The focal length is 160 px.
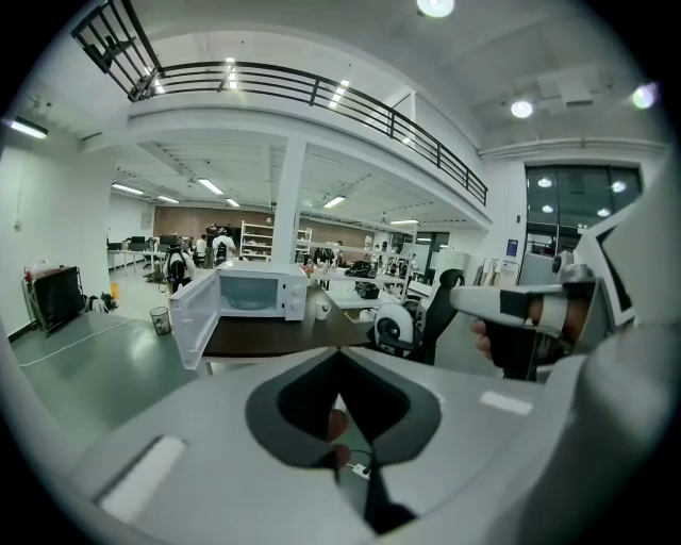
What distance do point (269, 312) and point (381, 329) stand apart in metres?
0.722

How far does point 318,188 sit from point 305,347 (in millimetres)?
3999

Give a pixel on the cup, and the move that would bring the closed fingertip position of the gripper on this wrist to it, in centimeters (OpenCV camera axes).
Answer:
(322, 309), offset (-8.2, 13.4, 71.2)

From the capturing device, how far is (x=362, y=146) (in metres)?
1.731

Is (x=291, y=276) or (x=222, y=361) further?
(x=291, y=276)

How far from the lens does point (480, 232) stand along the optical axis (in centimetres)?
377.1

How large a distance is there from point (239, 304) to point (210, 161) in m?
3.428

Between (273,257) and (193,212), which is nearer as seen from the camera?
(273,257)

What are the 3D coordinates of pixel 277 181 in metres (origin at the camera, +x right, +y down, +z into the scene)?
(-1.431, -2.196, 3.411)

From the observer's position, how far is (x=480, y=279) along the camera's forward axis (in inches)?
142.54

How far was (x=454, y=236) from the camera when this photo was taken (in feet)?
14.895

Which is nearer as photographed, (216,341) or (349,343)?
(216,341)

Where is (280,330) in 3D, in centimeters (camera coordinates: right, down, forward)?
(-25.1, 25.4, 66.9)

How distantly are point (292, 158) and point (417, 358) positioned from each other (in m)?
2.214

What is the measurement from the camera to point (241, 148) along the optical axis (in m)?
1.961

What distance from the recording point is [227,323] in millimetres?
624

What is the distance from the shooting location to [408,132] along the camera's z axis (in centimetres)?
213.1

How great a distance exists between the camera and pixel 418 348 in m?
1.042
